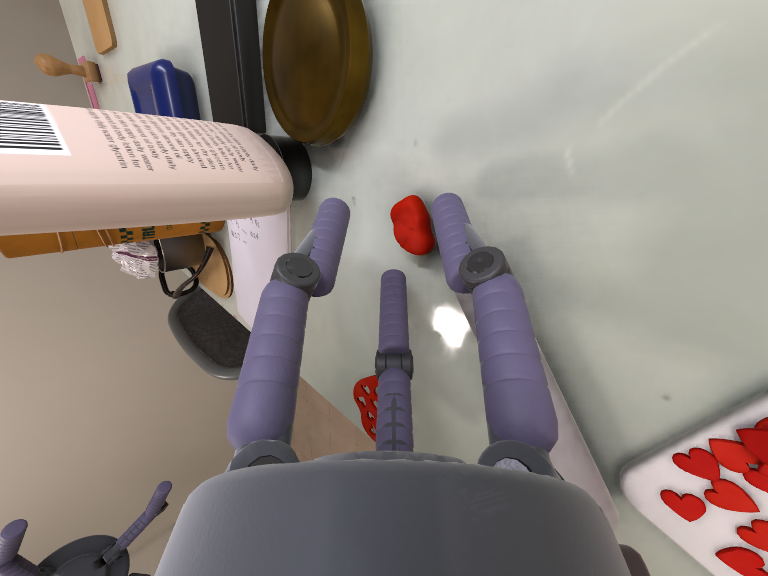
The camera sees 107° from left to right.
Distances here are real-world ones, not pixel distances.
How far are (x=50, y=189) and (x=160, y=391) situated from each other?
6.945ft

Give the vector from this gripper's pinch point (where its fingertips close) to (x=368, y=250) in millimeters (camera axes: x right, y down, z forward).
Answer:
(-14, -8, 59)

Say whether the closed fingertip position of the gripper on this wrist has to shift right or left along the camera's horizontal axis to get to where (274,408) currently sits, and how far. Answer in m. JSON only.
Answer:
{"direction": "left", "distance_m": 0.027}

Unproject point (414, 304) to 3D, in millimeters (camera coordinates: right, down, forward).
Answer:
(19, 10, 175)

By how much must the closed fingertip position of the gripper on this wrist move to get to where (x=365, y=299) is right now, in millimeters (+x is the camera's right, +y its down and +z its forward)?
(-17, 26, 75)

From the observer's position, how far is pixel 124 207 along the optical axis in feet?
0.411

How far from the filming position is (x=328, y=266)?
0.094m

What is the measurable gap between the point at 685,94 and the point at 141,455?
255.3 centimetres

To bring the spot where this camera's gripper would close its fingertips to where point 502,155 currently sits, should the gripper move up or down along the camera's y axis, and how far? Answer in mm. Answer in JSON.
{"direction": "up", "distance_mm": 39}

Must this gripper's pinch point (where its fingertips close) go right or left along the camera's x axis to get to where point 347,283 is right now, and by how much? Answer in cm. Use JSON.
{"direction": "left", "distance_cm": 3.1}

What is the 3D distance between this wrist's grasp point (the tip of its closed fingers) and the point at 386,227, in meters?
0.048

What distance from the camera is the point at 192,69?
0.916ft

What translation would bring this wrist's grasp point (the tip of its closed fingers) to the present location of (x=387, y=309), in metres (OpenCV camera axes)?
(-0.002, 0.027, 0.006)

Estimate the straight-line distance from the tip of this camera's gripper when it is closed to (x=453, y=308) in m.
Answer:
0.053

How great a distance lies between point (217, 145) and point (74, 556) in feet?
1.455

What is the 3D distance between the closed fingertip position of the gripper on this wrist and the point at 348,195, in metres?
0.077

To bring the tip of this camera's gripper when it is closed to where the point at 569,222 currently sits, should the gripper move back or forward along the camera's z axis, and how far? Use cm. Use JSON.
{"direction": "back", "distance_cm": 1.8}

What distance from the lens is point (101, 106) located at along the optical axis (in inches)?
22.76

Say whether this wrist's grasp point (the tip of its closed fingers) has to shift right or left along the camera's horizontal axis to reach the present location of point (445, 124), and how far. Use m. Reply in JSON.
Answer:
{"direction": "right", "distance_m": 0.025}

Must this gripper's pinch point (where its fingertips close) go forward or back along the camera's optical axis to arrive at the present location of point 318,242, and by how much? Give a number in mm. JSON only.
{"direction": "back", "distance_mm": 29}
